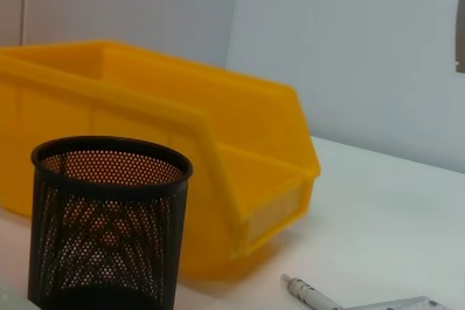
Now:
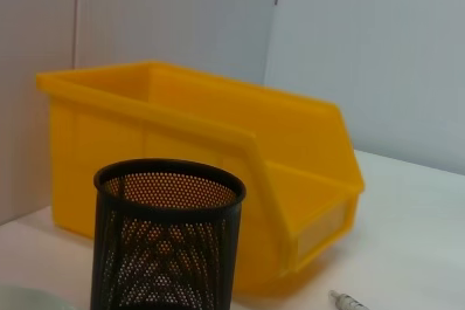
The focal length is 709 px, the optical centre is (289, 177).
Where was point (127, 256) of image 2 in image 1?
[69, 237]
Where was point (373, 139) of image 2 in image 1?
[333, 127]
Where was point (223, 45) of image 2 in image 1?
[181, 27]
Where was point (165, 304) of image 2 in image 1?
[107, 286]
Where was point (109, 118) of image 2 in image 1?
[54, 95]
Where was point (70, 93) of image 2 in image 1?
[14, 68]
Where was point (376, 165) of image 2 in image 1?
[334, 151]
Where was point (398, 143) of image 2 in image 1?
[359, 130]
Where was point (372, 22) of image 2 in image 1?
[333, 8]
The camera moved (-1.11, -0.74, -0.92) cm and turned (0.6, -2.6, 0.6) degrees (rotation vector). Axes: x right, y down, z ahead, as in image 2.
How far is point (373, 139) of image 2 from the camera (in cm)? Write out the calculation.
Match in image 1: (333, 127)
Lens distortion: small
Corrected for the turn = (333, 127) rotated by (-0.6, 2.6, -0.6) degrees = (365, 134)
Shift in x = 365 - 373 = -8 px, too small to triangulate
Depth by eye ≈ 92.1 cm
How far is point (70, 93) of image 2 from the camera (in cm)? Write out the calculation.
Match in image 1: (14, 68)
Lens distortion: small
Corrected for the turn = (14, 68) rotated by (-0.6, 2.6, -0.6) degrees = (50, 80)
Shift in x = 50 - 70 = -20 px
Pixels from centre = 50 - 289 = -239 px
Depth = (focal length * move right - pixels from centre * move ahead) / shift = (709 * (-1.11) - (-239) * (-0.92)) / (-20) = (-786.99 - 219.88) / (-20) = -1006.87 / (-20) = 50.3 cm
